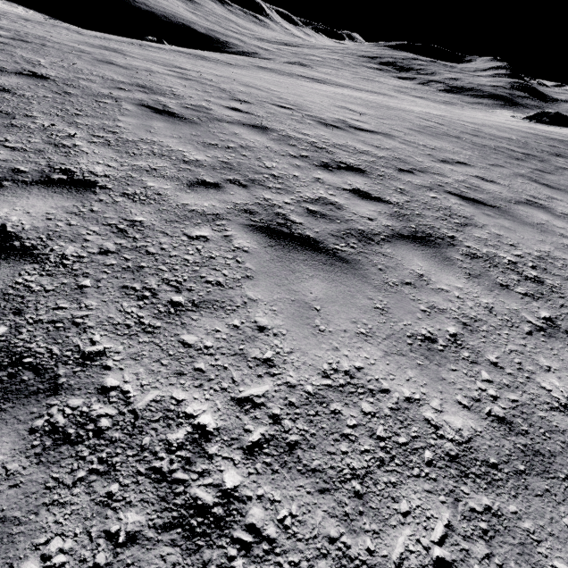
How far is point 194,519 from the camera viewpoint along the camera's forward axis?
120cm

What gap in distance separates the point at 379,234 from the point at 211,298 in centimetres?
225

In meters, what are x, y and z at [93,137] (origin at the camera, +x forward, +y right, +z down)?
(3.76, -2.50, -1.93)

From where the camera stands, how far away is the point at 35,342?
1.61 m

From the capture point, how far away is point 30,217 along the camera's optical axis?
92.8 inches

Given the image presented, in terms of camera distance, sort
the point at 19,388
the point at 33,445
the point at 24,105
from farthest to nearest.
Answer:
1. the point at 24,105
2. the point at 19,388
3. the point at 33,445

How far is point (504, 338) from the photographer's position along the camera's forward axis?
2494 mm

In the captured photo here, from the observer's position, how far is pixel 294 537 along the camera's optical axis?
123 centimetres

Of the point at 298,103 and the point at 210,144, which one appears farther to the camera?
the point at 298,103

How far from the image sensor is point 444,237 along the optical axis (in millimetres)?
3767

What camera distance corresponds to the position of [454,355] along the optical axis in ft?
7.27

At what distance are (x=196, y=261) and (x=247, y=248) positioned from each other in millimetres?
498

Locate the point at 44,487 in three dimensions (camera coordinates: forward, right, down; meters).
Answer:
(1.18, -0.99, 0.84)

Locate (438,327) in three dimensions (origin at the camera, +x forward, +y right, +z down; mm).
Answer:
(2418, 1313, 367)

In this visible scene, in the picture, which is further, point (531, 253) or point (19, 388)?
point (531, 253)

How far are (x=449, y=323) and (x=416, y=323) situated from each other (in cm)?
34

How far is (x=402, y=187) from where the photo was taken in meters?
4.85

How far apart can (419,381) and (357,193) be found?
3.07m

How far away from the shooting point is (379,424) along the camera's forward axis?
5.50ft

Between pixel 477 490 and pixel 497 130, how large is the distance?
1915cm

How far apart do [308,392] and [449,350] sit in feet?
4.16

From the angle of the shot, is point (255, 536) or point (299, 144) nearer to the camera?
point (255, 536)

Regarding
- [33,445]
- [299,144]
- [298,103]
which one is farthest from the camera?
[298,103]
